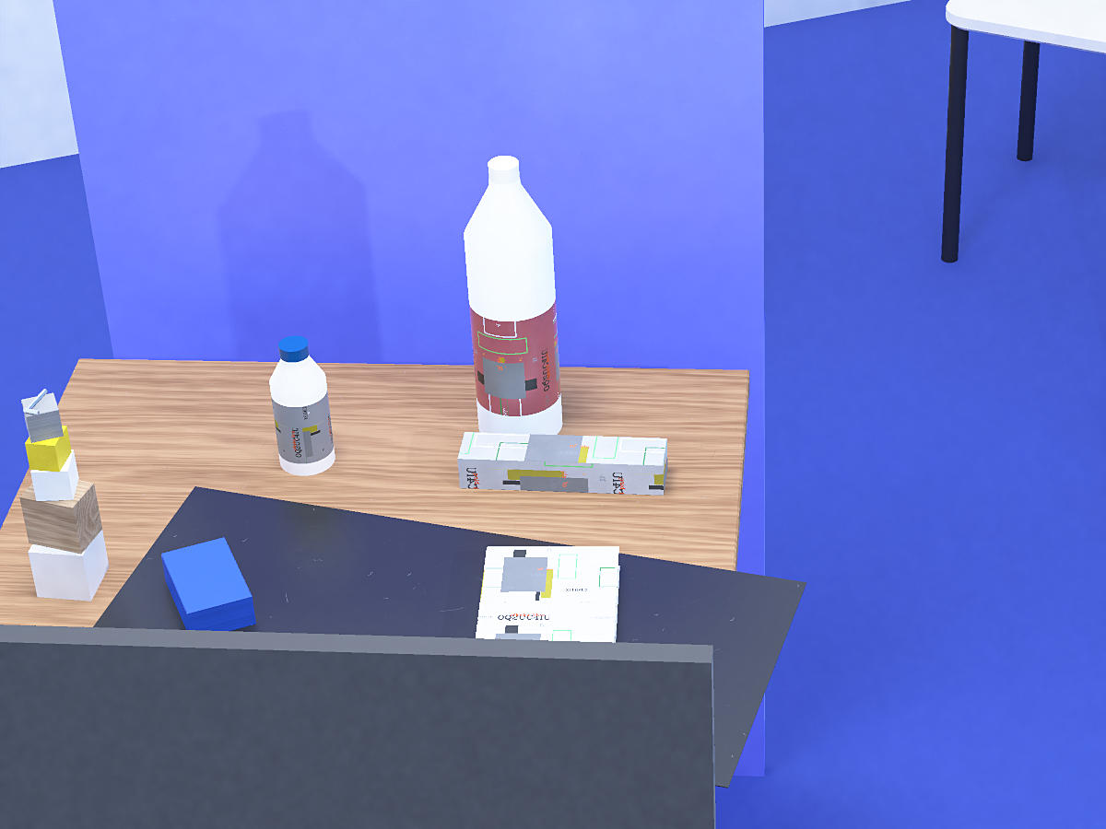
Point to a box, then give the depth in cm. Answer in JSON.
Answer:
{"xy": [208, 587], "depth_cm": 243.2}

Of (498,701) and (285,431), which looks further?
(285,431)

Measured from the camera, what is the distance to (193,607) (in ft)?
7.900

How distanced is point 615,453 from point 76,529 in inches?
21.13

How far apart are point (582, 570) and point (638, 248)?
537 millimetres

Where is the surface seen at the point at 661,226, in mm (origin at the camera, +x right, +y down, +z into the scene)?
(120, -208, 2840)

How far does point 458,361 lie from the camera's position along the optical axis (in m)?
2.970

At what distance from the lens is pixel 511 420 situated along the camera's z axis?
2641 mm

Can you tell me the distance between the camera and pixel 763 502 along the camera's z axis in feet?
9.970

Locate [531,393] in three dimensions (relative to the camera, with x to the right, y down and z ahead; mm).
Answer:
(-22, -21, 2624)

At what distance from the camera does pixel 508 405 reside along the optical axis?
263.1 cm

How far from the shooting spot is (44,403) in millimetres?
2395

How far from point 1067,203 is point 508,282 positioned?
212.8 cm

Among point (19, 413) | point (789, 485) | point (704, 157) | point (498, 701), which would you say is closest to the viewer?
point (498, 701)

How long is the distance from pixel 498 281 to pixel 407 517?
25.2 cm

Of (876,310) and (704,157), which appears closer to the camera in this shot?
(704,157)

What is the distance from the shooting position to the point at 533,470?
2581 millimetres

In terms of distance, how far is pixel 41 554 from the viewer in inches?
96.80
